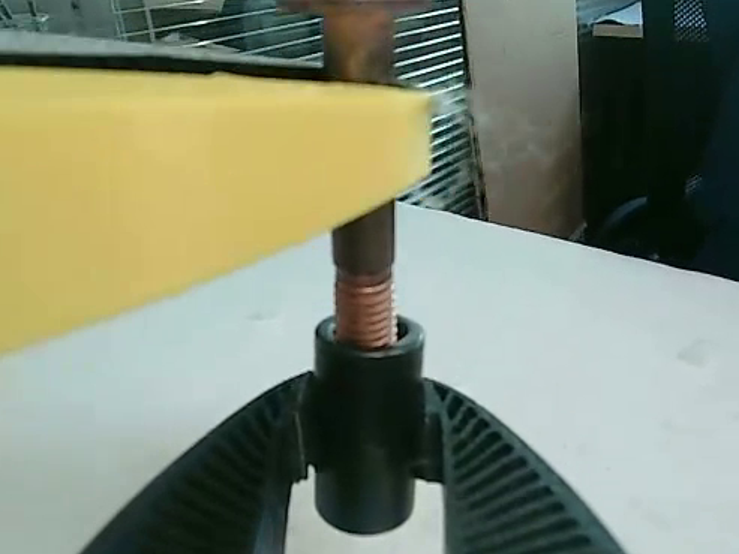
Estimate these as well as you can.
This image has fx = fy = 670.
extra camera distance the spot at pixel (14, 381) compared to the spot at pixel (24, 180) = 0.363m
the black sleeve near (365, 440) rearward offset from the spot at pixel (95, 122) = 0.060m
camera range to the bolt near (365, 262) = 0.120m
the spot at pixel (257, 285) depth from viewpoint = 0.515m
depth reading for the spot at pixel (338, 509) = 0.133m
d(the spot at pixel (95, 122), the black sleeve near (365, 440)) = 0.080m
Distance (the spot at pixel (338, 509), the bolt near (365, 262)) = 0.050m
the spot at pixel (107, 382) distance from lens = 0.417m
